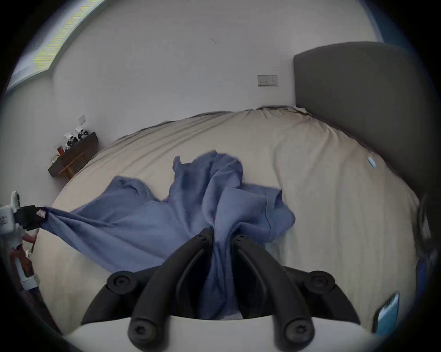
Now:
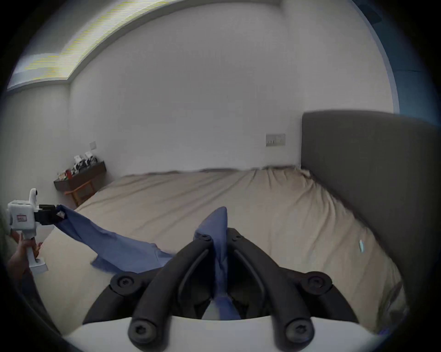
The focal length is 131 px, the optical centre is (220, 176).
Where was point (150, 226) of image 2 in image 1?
[142, 159]
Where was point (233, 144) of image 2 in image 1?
[225, 86]
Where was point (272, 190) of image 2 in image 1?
[268, 120]
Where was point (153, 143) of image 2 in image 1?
[142, 98]
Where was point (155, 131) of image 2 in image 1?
[144, 86]
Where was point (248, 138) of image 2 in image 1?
[239, 80]
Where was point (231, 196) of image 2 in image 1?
[226, 126]
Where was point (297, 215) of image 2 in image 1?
[298, 133]
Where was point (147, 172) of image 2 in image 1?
[139, 129]
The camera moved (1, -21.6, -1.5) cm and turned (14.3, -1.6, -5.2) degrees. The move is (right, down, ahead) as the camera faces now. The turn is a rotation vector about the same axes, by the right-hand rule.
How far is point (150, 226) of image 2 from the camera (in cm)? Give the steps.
Same point in image 1: (142, 159)
Lens distortion: too large to triangulate
Depth by eye ≈ 53.9 cm
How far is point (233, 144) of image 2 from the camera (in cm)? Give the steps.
Same point in image 1: (225, 86)
Lens distortion: too large to triangulate
Depth by eye ≈ 108.1 cm
